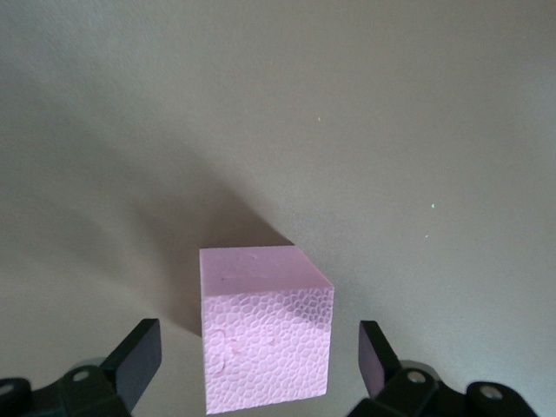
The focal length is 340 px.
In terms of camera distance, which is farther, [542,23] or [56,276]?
[542,23]

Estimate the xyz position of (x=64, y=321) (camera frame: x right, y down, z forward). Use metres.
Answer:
(-0.122, 0.062, 0.189)

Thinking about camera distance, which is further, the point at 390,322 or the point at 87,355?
the point at 390,322

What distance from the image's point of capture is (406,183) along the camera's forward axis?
0.221 m

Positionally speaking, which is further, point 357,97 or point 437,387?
point 357,97

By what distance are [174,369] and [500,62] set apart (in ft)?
0.948

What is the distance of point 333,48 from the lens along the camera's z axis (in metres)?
0.191

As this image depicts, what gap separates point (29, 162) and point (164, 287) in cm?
9.5

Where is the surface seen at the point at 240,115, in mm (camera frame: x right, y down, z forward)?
(-22, -53, 187)

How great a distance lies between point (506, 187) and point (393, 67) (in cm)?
12.5

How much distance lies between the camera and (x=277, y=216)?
0.672 ft

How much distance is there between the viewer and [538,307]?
27.7 centimetres

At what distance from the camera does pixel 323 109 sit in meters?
0.197

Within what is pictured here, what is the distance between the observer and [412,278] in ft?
0.785

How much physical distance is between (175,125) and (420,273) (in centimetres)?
19.0

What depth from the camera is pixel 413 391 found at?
0.098m

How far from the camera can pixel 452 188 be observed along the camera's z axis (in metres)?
0.231
